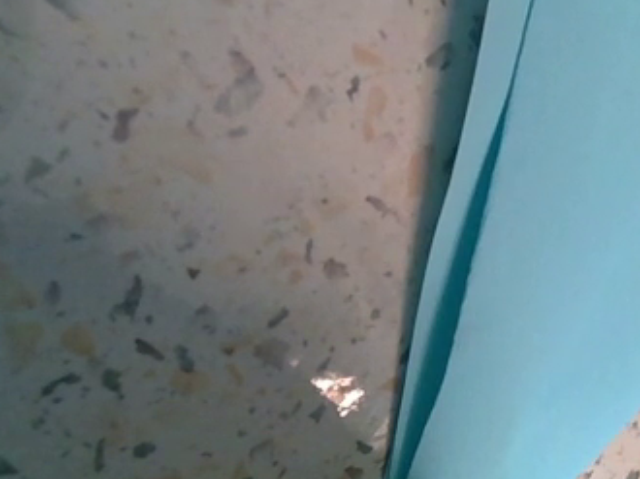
Say the depth of point (522, 291).
=> 8.8 centimeters
Give me the depth of point (373, 82).
=> 7.2 centimeters
Which is the more faraway one, point (175, 425) or point (573, 309)?
=> Point (573, 309)
Measure the straight-line distance from point (313, 53) to point (324, 464).
=> 4.2 centimeters
is the camera less than 10 centimeters away from point (313, 53)
(yes/no)
=> Yes
For this image, determine the depth of point (324, 464).
=> 7.9 centimeters
distance camera point (526, 225)
=> 8.6 centimeters
